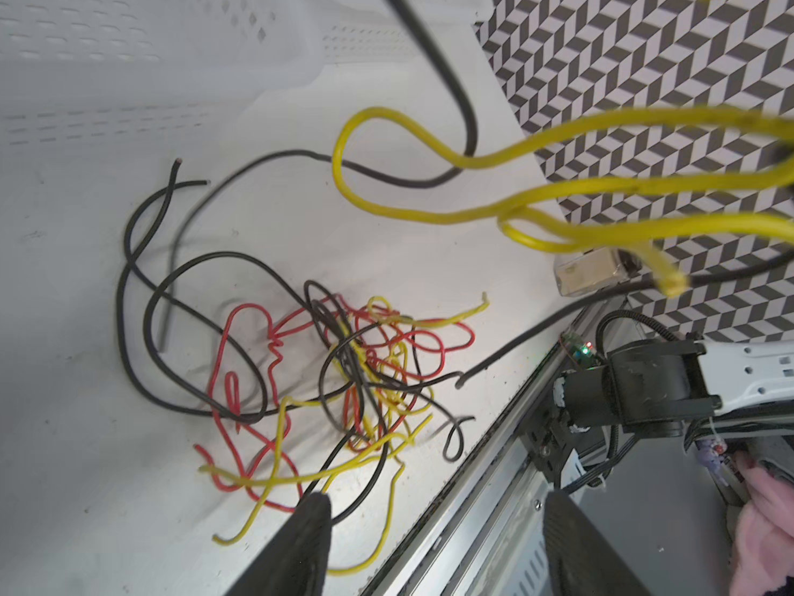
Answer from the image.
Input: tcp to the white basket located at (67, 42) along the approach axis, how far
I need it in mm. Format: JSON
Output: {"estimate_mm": 221}
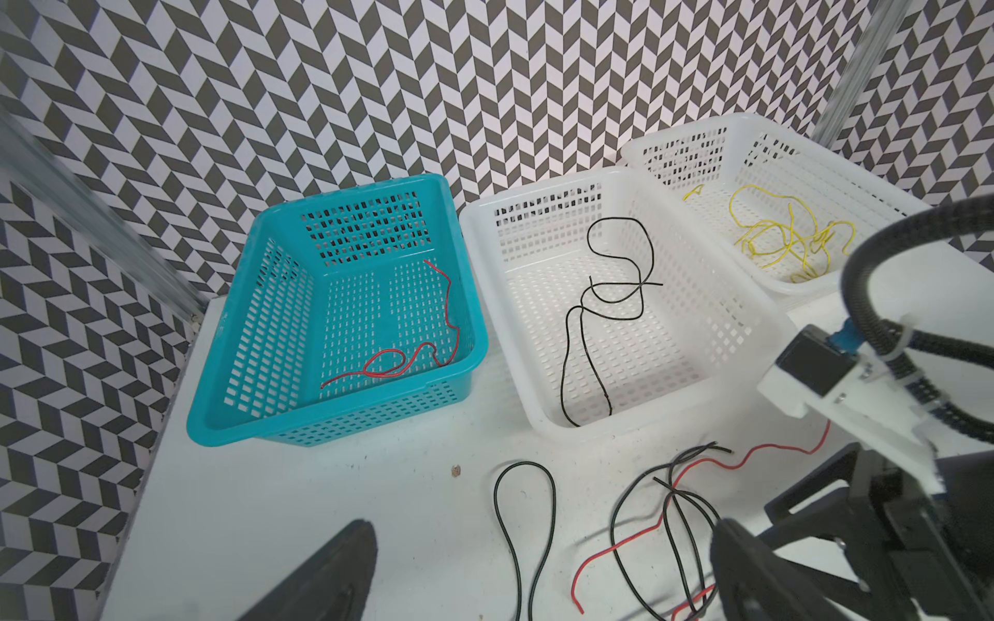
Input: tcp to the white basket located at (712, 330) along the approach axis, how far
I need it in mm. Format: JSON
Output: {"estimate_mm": 303}
